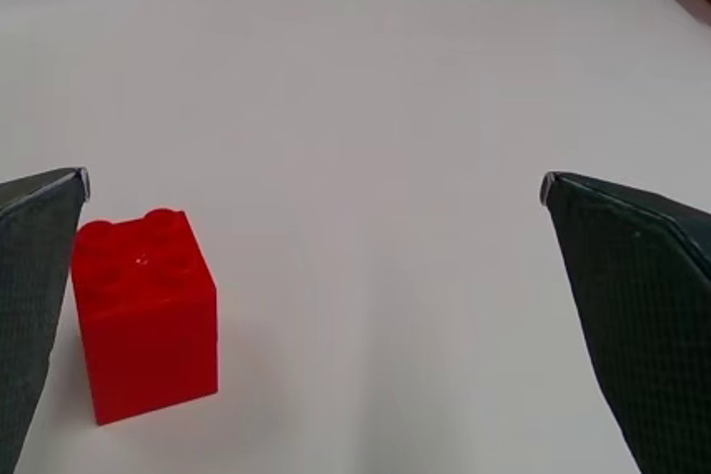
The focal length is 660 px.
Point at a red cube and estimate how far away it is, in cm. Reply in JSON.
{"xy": [147, 315], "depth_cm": 14.7}
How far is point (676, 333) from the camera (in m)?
0.07
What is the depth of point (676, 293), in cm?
6.9
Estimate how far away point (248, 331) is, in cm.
18.7
